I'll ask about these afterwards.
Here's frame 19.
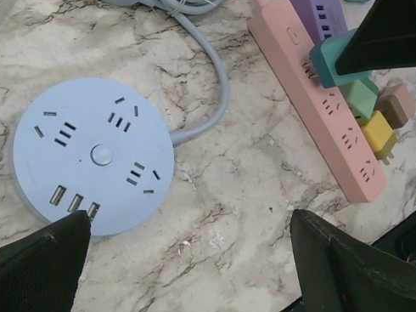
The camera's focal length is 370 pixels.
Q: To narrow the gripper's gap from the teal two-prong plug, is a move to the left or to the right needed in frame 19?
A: right
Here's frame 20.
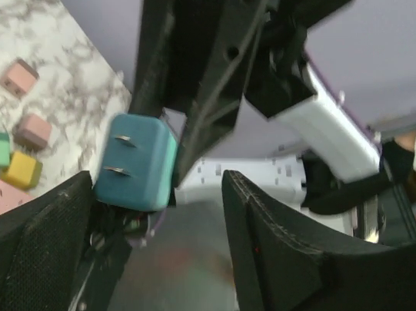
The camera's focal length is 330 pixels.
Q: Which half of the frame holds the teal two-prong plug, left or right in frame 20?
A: left
